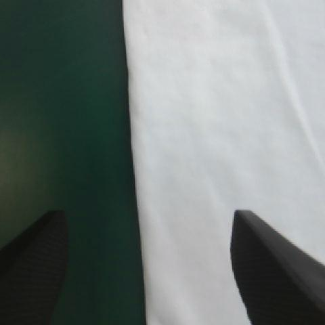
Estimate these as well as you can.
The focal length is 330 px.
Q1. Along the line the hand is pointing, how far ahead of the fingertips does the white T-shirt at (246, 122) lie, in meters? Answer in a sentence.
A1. The fingertips would draw even with the white T-shirt at (246, 122) after a forward move of 0.066 m.

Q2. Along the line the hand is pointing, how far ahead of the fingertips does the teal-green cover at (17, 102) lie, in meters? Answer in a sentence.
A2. The fingertips would draw even with the teal-green cover at (17, 102) after a forward move of 0.065 m.

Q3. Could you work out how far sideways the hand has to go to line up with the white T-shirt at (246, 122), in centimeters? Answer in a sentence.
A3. Lining my fingers up with the white T-shirt at (246, 122) takes a sideways move of 5.0 cm right.

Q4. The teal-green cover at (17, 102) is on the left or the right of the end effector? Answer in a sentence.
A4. The teal-green cover at (17, 102) is positioned to the gripper's left.

